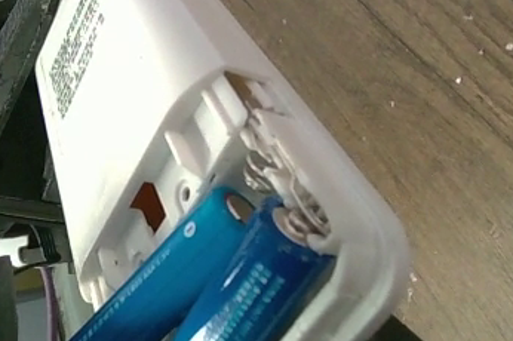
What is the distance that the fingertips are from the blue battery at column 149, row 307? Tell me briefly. Roughly 0.016 m.
